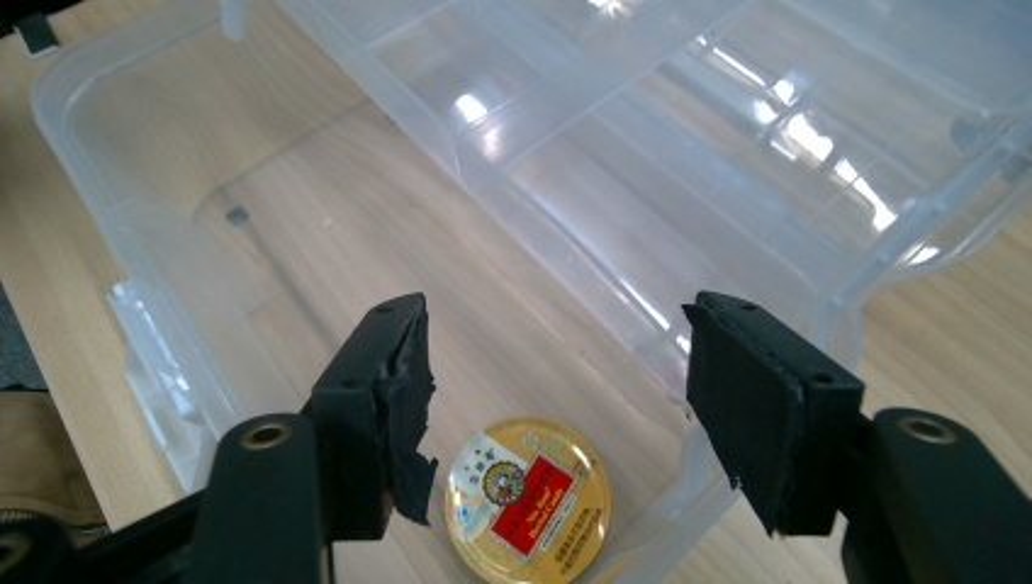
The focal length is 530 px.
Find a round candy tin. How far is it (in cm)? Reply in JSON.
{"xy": [529, 502], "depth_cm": 21.8}
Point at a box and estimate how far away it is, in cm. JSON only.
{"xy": [760, 152], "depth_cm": 32.9}
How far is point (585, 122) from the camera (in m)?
0.346
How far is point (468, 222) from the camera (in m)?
0.314
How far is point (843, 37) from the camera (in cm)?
37.0
